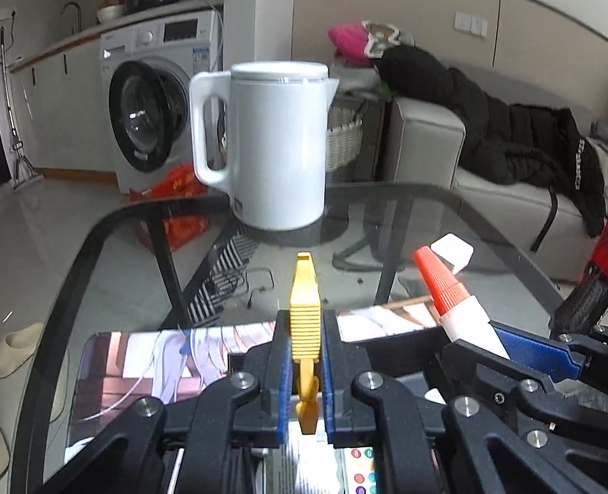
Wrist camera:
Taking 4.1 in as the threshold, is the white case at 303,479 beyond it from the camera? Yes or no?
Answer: yes
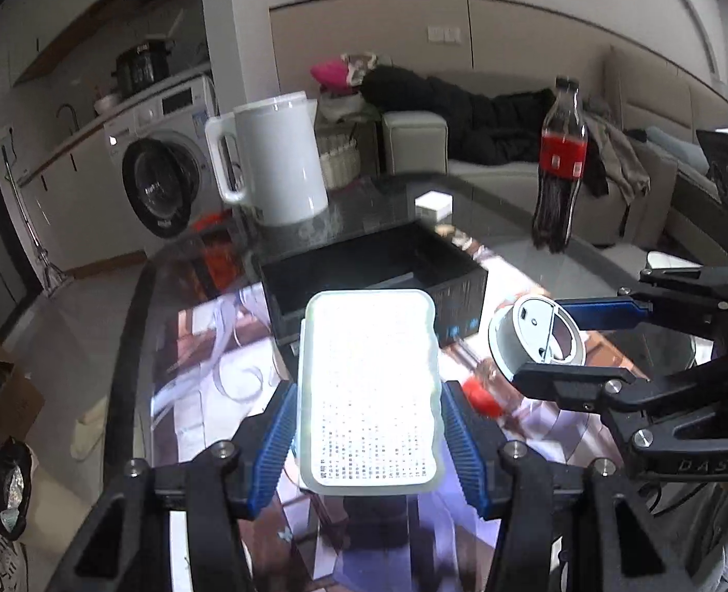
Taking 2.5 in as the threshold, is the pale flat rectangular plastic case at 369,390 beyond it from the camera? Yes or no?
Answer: yes
